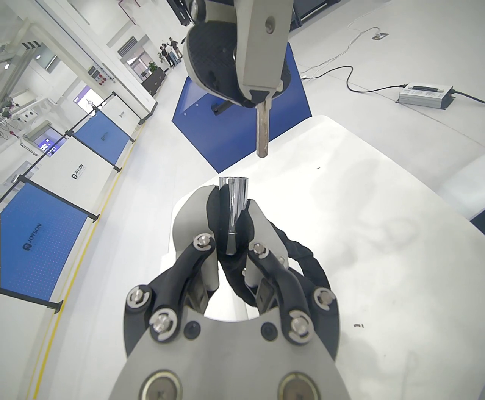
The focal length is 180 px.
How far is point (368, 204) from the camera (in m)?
0.322
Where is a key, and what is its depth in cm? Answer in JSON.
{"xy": [262, 128], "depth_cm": 10.5}
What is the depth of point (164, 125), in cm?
418.8
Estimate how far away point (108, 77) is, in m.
4.947
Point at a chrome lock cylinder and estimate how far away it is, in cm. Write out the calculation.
Location: (233, 197)
Edges: (233, 177), (233, 254)
Apparent size = 254 − 177 = 77 px
Actual size ≈ 4.8 cm
Depth = focal length × actual size / apparent size = 180 × 4.8 / 77 = 11.2 cm
